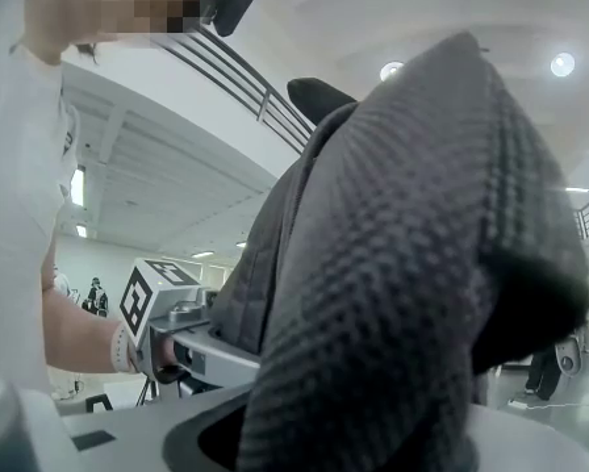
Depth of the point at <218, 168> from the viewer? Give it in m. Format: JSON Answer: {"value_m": 2.10}
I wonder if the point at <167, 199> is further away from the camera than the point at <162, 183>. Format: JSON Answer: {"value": true}
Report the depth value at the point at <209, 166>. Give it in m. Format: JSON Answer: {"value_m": 2.07}
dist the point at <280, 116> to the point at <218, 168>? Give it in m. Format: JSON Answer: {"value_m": 0.95}
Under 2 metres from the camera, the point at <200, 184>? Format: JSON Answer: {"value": false}
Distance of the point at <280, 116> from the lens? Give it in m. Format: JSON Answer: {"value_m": 2.27}
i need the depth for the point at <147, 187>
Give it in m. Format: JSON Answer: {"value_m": 2.42}
